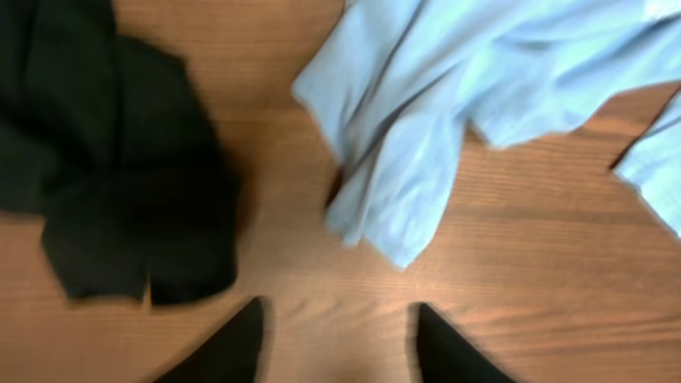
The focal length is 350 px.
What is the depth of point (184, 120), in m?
0.250
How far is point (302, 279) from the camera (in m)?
0.300
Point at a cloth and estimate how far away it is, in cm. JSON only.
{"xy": [114, 168], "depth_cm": 24.4}
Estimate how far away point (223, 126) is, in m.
0.262
